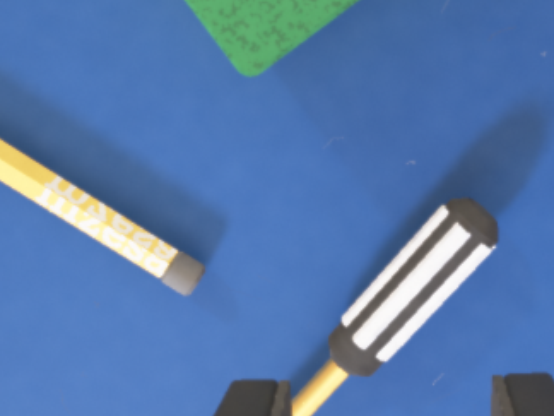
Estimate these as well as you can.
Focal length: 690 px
Input: Depth to the screwdriver at <402, 298>, please. [cm]
Output: 16.3 centimetres
Input: Need the closer of the spot at <67, 339> and the spot at <448, 223> to the camera.
Output: the spot at <448, 223>
Input: Measure the straight-line distance from the pencil at <53, 194> to the screwdriver at <402, 298>. [cm]
Output: 8.7 centimetres
Input: Determine the distance from the spot at <187, 377> to the spot at <260, 165>. [cm]
Output: 6.6 centimetres
Input: Please report the distance between the lens and the pencil at <53, 194>. [cm]
Output: 17.5 centimetres
Input: Depth to the spot at <187, 377>, please. [cm]
Output: 19.8 centimetres
